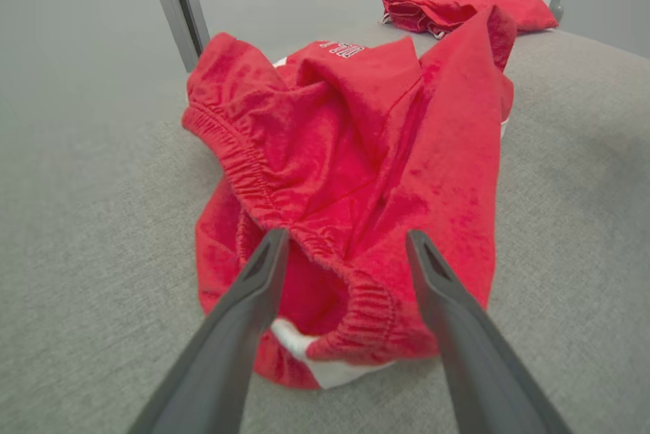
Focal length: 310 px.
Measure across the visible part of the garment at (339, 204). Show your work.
True size ≈ 16.0 cm
Edge pixels: (199, 218), (495, 189)
Apparent size = sqrt((495 - 199)^2 + (218 - 189)^2) = 297 px
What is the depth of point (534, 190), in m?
0.202
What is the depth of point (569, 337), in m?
0.146
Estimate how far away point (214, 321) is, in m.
0.068
